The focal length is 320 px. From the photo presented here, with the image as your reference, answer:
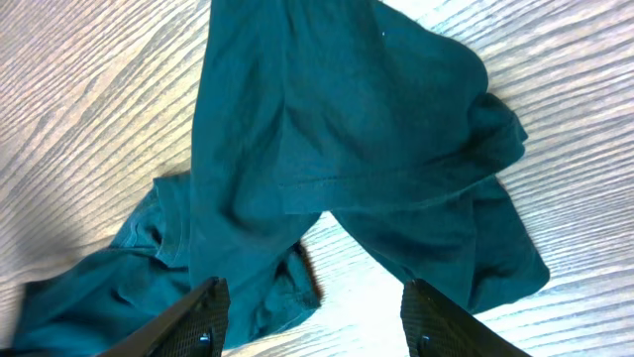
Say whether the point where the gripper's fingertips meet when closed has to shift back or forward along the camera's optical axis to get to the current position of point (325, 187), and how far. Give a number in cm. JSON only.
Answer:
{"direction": "forward", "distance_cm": 13.3}

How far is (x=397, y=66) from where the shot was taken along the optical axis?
206mm

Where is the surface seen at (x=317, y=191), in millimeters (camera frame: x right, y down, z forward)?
(2, 11, 231)

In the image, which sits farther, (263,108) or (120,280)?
(120,280)

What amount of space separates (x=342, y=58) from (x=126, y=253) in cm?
26.9

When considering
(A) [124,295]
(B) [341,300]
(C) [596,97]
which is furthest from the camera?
(A) [124,295]

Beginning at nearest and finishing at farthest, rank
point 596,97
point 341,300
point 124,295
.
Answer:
point 596,97 < point 341,300 < point 124,295

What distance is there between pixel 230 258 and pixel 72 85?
0.208 meters

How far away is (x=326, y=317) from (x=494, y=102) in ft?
0.704

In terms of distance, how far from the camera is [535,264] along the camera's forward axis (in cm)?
21.7

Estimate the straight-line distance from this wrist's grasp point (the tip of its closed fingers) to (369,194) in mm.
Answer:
131

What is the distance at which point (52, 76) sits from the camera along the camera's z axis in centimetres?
28.6

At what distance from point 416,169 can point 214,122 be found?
151mm

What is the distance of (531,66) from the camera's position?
0.190 m

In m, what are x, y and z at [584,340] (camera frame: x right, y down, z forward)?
(0.194, 0.117, 0.229)

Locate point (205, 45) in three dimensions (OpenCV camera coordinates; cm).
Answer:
(-8.1, -9.9, 24.0)

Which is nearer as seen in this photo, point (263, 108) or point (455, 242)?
point (455, 242)

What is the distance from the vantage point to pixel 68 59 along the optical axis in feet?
0.905

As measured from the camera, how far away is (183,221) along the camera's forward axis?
0.905 feet

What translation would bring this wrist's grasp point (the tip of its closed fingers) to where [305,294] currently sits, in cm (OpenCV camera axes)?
(-0.7, 6.5, 17.8)

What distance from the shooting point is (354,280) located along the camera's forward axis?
264 mm

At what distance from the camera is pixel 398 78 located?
0.206 m

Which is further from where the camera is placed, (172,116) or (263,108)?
(172,116)

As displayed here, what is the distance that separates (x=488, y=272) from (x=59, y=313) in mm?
386

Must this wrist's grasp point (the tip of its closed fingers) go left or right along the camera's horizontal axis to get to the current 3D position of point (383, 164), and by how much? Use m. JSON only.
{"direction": "right", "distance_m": 0.047}

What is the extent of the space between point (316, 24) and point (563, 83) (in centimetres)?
15.5

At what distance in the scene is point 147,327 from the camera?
0.063m
